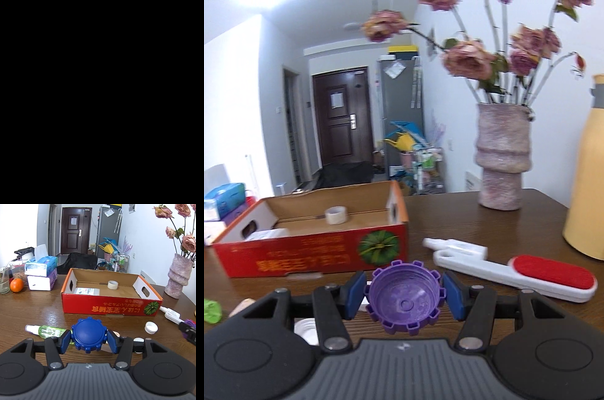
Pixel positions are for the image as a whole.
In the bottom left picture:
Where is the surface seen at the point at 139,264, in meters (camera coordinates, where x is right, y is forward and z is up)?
(0.628, 1.556, 0.559)

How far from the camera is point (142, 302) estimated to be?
33.2 centimetres

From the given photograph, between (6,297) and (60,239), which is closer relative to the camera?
(6,297)

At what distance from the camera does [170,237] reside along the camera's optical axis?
0.435m

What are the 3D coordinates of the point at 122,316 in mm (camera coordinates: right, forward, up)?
(81, 355, -47)

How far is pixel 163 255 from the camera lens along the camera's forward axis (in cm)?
97.6

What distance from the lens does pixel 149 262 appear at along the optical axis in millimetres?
1283

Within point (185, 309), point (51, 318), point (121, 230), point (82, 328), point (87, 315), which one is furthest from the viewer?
point (121, 230)

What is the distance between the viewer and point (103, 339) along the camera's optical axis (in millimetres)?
134

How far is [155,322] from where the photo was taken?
35.0 centimetres

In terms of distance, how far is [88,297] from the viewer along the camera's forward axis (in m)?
0.303

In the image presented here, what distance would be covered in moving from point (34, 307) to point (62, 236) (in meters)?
4.577

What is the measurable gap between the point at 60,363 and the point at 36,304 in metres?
0.347

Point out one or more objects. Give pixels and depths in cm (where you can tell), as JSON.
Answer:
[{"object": "white packet", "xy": [87, 291]}, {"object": "wooden table", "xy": [14, 312], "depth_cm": 29.6}, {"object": "tape roll", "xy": [113, 285], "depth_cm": 48.7}, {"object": "blue notched cap", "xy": [89, 332], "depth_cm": 13.6}, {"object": "red cardboard box", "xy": [111, 308], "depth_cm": 33.4}, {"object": "white cap", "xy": [151, 327], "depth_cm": 30.4}]

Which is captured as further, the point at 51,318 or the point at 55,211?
the point at 55,211

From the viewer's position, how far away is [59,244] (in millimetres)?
3988

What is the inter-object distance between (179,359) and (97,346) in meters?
0.094

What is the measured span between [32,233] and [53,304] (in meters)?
2.583
